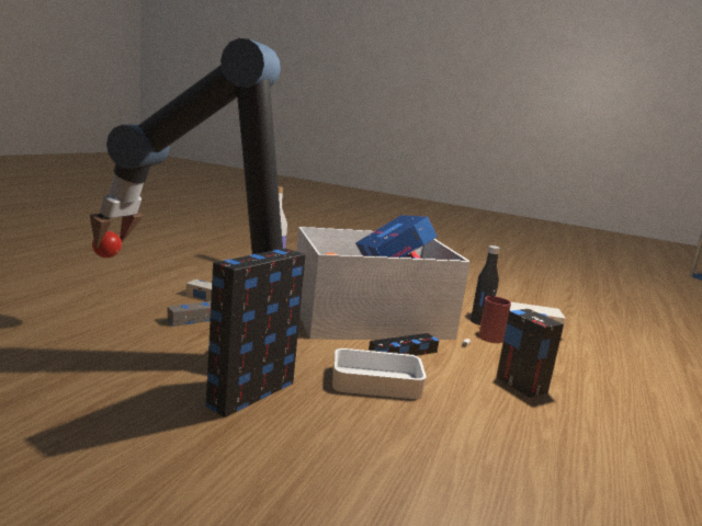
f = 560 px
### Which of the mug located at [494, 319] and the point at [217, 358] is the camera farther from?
The mug located at [494, 319].

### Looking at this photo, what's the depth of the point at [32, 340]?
1.22 metres.

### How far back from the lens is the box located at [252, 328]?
1.02 metres.

